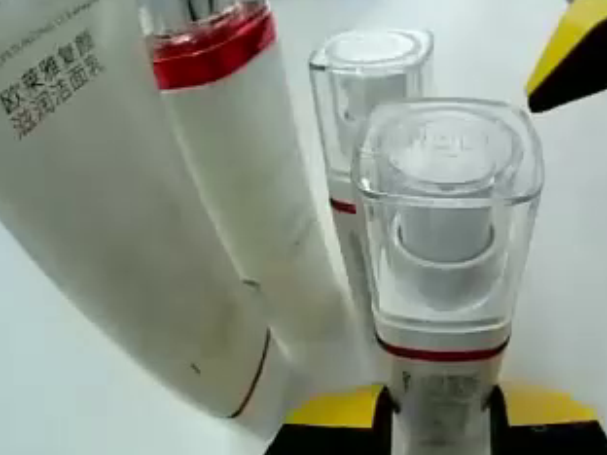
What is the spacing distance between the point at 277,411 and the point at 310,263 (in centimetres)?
5.9

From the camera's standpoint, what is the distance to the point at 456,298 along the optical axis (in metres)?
0.07

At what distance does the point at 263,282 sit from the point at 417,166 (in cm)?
9.4

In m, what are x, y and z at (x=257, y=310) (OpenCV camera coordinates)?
(-0.016, 0.027, 0.135)

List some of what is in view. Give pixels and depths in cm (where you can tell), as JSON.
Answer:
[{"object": "red band", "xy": [214, 49]}, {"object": "white pump bottle", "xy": [446, 218], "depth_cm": 5.5}, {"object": "white tube", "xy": [37, 82]}]

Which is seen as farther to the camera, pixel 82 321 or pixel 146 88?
pixel 82 321

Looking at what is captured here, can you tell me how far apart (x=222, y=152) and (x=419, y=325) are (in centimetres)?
6.7

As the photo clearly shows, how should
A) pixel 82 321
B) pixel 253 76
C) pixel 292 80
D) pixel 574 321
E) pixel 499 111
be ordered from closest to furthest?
pixel 499 111 → pixel 253 76 → pixel 574 321 → pixel 82 321 → pixel 292 80

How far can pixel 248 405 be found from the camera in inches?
5.10

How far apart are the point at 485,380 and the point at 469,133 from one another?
6.0 centimetres

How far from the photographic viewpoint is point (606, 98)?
0.27m

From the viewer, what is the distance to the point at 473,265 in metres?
0.06

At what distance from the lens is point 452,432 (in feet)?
0.36

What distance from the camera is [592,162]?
0.707ft

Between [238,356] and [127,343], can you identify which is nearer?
[127,343]

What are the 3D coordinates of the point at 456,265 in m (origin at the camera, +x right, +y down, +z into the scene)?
(0.024, 0.006, 0.061)

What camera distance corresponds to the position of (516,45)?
1.195 feet

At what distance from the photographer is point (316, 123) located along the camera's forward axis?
0.30 meters
